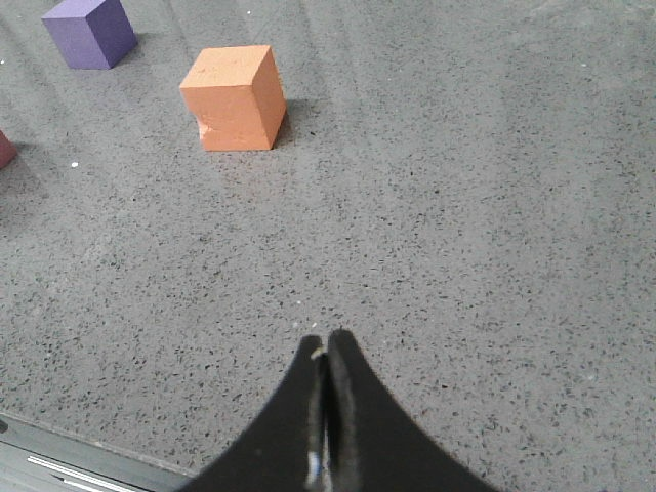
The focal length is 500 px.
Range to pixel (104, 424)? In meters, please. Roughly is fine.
Around 0.28 m
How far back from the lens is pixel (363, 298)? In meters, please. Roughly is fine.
Around 0.30 m
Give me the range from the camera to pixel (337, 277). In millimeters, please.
Around 319 mm
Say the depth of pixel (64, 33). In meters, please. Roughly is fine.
Around 0.56 m
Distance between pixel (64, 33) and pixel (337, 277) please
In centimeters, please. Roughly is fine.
Around 45 cm
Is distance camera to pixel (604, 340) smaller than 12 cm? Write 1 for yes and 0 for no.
0
